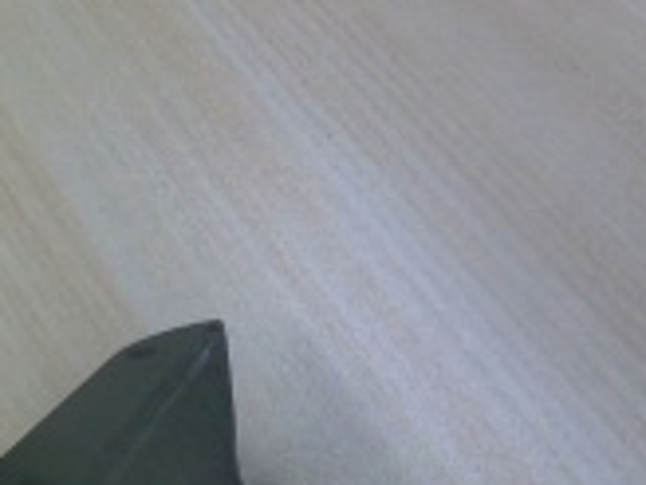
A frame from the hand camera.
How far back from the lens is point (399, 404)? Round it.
11cm.
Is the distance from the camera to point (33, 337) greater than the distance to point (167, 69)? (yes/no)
No.
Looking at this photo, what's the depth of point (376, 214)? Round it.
12cm.
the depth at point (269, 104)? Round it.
14cm.
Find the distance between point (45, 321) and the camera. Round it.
12cm.
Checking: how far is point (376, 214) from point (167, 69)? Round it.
5cm.
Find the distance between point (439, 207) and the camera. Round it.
12cm.
